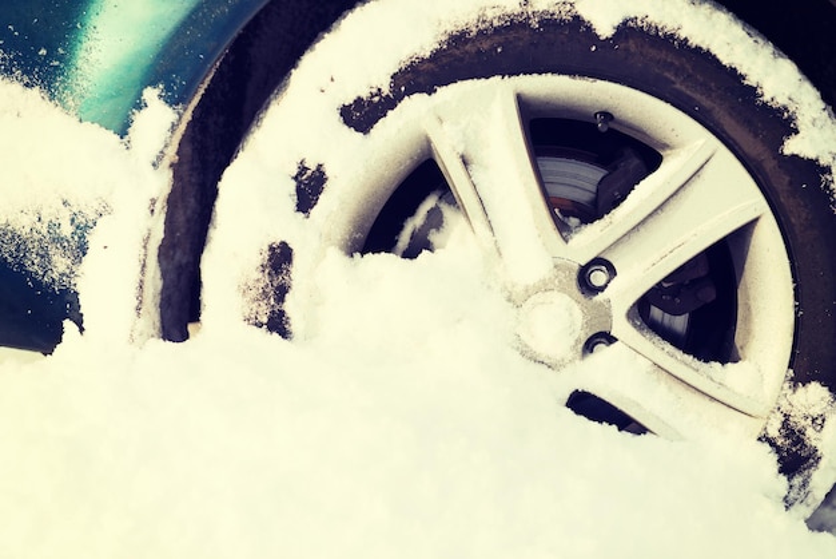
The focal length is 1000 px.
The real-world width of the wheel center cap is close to 6.8 centimetres.
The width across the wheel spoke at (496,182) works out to 7.5 centimetres.
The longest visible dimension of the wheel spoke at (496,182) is 17.8 centimetres.
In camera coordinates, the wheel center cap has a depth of 92.6 centimetres.
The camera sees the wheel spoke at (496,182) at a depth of 91.3 centimetres.
